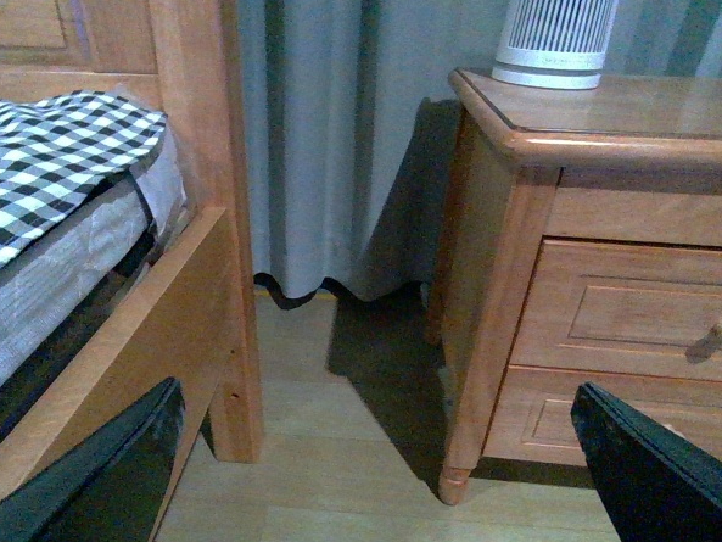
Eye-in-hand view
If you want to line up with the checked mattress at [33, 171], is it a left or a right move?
left
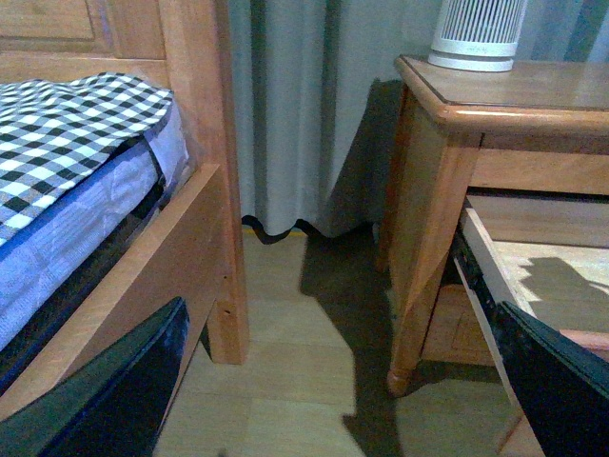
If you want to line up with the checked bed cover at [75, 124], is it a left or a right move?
left
